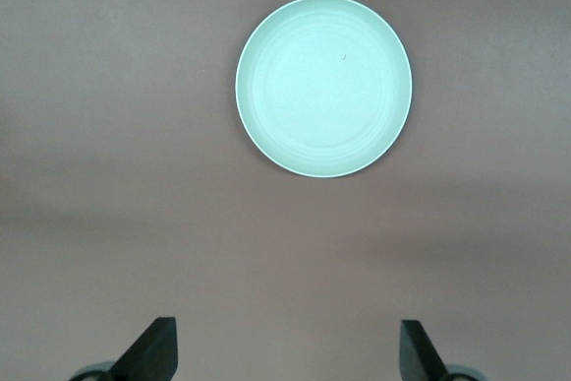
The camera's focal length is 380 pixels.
**Is the plate at <324, 89> left or right of the robot hand?**
Right

**The plate at <324, 89>: how far above or below the gripper axis, as the wrist camera sees it (centimetres)? Roughly is fine.**
15 cm up

**Robot, how far forward along the tool axis is the plate at <324, 89> from your fingertips (centimetres)? Roughly is fine.**
Roughly 36 cm

